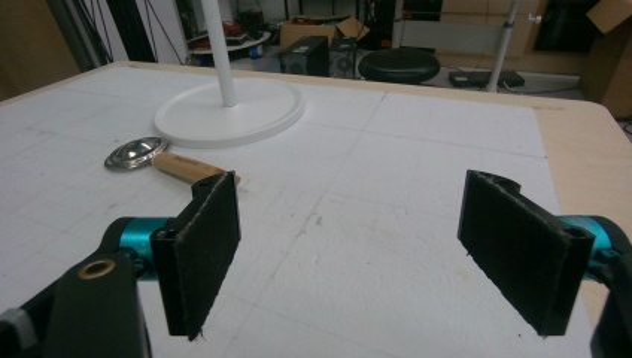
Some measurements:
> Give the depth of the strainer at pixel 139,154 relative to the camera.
Somewhere near 14.6 in.
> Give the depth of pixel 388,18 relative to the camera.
Somewhere near 111.4 in.
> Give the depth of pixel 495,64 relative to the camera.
Somewhere near 70.7 in.
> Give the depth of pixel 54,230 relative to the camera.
Somewhere near 11.2 in.
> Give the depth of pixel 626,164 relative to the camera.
Somewhere near 12.7 in.
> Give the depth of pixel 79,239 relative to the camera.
Somewhere near 10.7 in.
